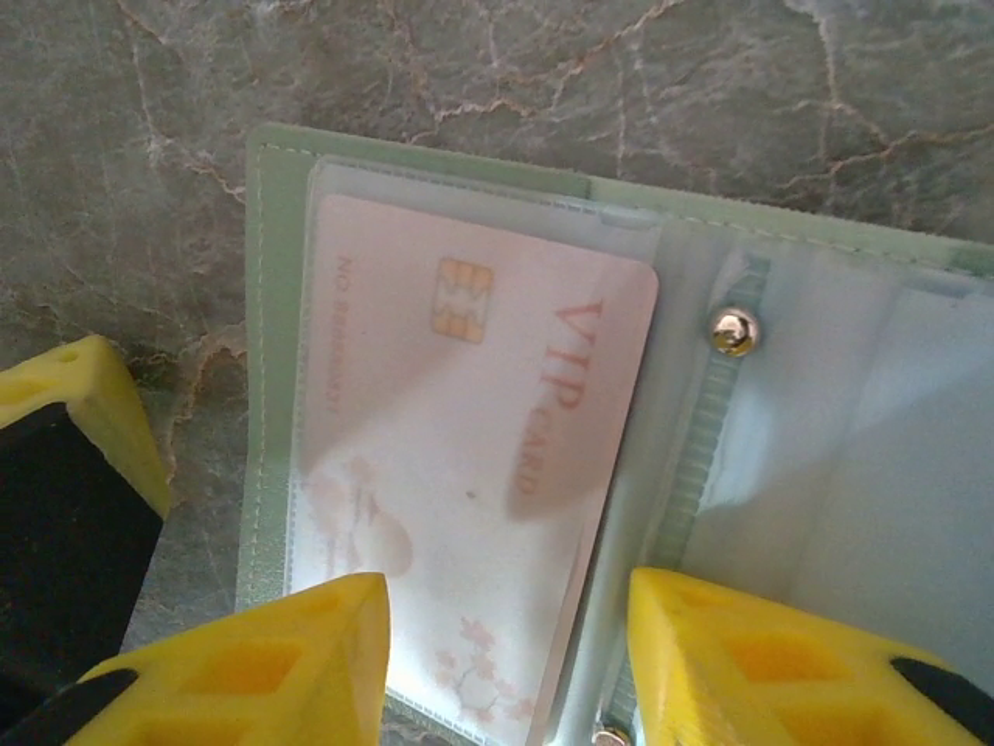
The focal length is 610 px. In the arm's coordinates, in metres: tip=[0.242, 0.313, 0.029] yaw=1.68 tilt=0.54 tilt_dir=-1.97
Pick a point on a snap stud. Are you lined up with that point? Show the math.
Snap stud: pixel (733, 330)
Spot straight below the gripper: (529, 570)
Gap right in the picture ≈ 0.030 m
Gap up in the picture ≈ 0.042 m
Picture right, in the arm's axes = (cos(yaw), sin(yaw)) = (cos(1.68), sin(1.68)) = (-0.109, 0.994)
Picture up, in the arm's axes = (-sin(yaw), cos(yaw)) = (-0.994, -0.109)
Move = gap right * picture right + gap up * picture up = 0.030 * (-0.109, 0.994) + 0.042 * (-0.994, -0.109) = (-0.045, 0.025) m
New position = tip + move = (0.242, 0.313) + (-0.045, 0.025) = (0.197, 0.338) m
Distance to move = sqrt((-0.045)^2 + 0.025^2) = 0.051 m
Lined up (within 0.02 m)? 0.051 >= 0.02, so no
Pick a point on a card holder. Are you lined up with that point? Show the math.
Card holder: pixel (277, 311)
Spot straight below the gripper: (529, 570)
Gap right in the picture ≈ -0.054 m
Gap up in the picture ≈ 0.040 m
Picture right, in the arm's axes = (cos(yaw), sin(yaw)) = (cos(1.68), sin(1.68)) = (-0.109, 0.994)
Picture up, in the arm's axes = (-sin(yaw), cos(yaw)) = (-0.994, -0.109)
Move = gap right * picture right + gap up * picture up = -0.054 * (-0.109, 0.994) + 0.040 * (-0.994, -0.109) = (-0.034, -0.058) m
New position = tip + move = (0.242, 0.313) + (-0.034, -0.058) = (0.208, 0.255) m
Distance to move = sqrt((-0.034)^2 + (-0.058)^2) = 0.067 m
Lined up (within 0.02 m)? 0.067 >= 0.02, so no
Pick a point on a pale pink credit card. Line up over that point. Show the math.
Pale pink credit card: pixel (482, 435)
Spot straight below the gripper: (529, 570)
Gap right in the picture ≈ -0.008 m
Gap up in the picture ≈ 0.022 m
Picture right, in the arm's axes = (cos(yaw), sin(yaw)) = (cos(1.68), sin(1.68)) = (-0.109, 0.994)
Picture up, in the arm's axes = (-sin(yaw), cos(yaw)) = (-0.994, -0.109)
Move = gap right * picture right + gap up * picture up = -0.008 * (-0.109, 0.994) + 0.022 * (-0.994, -0.109) = (-0.021, -0.010) m
New position = tip + move = (0.242, 0.313) + (-0.021, -0.010) = (0.221, 0.303) m
Distance to move = sqrt((-0.021)^2 + (-0.010)^2) = 0.023 m
Lined up before the move (within 0.02 m)? 0.023 >= 0.02, so no
